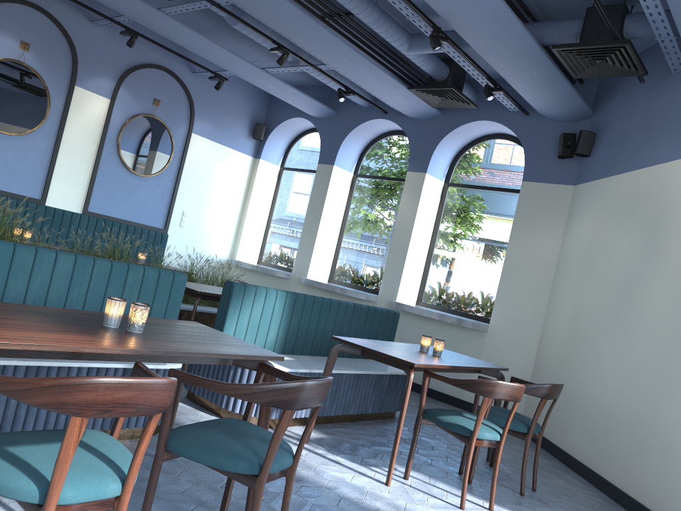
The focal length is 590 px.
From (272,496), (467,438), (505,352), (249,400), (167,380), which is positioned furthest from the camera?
(505,352)

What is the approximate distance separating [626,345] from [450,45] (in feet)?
10.1

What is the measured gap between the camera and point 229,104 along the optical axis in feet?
29.9

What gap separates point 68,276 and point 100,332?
118 centimetres

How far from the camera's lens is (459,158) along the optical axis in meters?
7.83

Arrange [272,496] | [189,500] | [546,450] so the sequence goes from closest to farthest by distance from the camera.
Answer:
[189,500] → [272,496] → [546,450]

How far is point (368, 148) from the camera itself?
29.0 feet

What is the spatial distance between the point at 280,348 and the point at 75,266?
1828mm

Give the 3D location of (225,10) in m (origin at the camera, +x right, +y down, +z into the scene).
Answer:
(-1.15, -2.44, 5.88)

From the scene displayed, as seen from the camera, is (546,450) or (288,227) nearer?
(546,450)

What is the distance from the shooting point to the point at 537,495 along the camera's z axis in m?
4.11

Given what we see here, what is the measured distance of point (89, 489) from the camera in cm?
164

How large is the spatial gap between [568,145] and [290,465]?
522 centimetres

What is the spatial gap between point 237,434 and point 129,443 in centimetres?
129

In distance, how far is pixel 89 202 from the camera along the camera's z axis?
25.1ft

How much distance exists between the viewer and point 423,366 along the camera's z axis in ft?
12.1

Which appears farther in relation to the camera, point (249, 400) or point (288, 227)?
point (288, 227)

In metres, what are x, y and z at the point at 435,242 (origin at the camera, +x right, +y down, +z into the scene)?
(1.26, -0.17, 7.86)

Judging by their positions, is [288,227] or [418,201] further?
[288,227]

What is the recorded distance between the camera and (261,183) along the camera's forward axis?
9.70 meters

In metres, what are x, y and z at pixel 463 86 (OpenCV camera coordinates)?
(1.43, -1.96, 6.87)

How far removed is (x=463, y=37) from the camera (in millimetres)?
5168

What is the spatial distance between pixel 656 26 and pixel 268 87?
4.82 metres
